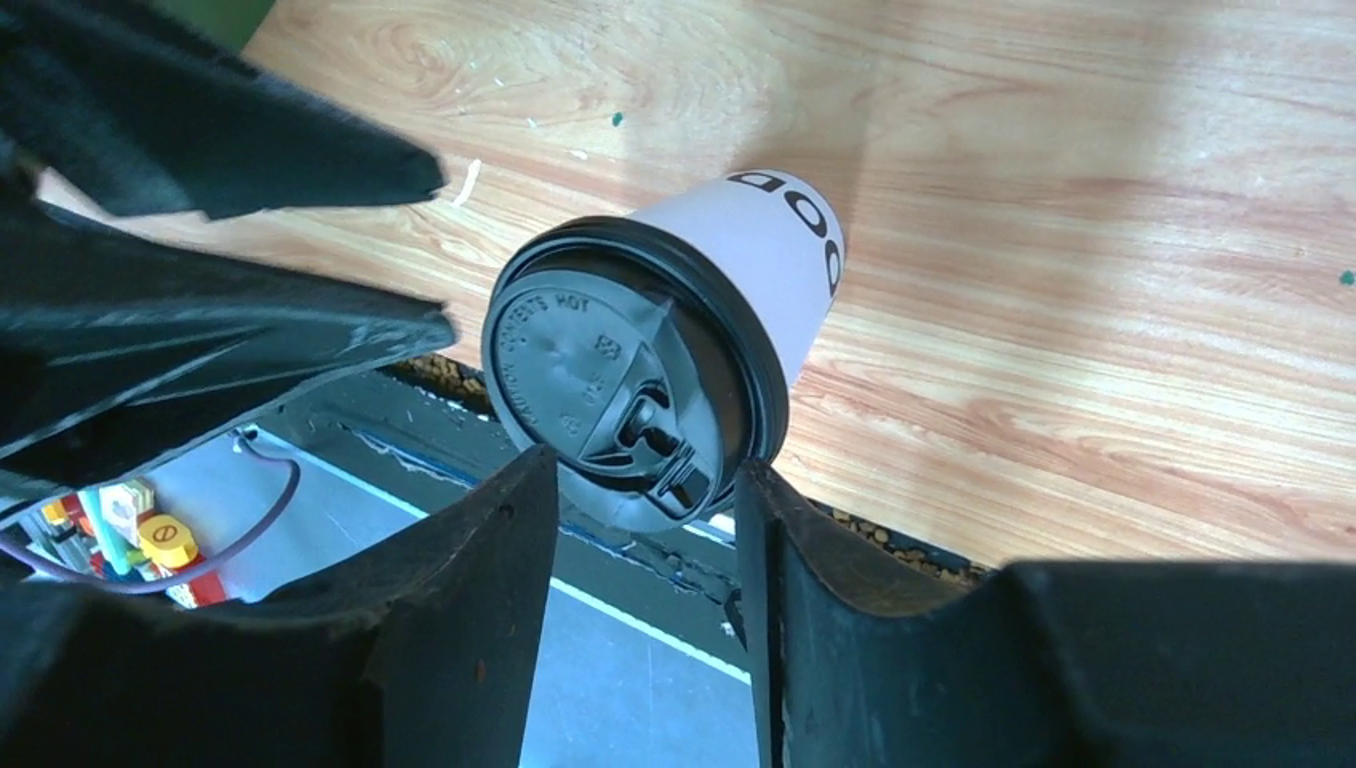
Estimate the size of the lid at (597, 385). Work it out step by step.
Physical span ≈ 7.0 cm
Endpoints: (558, 269), (646, 528)
Apparent span = √((646 - 558)² + (528 - 269)²) = 274 px
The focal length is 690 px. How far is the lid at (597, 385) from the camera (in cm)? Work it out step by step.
Distance = focal length · physical span / apparent span = 690 · 7.0 / 274 = 17.6 cm
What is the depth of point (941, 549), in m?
0.31
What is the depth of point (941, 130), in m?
0.22
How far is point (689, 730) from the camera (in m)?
0.48
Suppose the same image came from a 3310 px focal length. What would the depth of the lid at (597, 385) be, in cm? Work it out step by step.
Distance = focal length · physical span / apparent span = 3310 · 7.0 / 274 = 84.6 cm
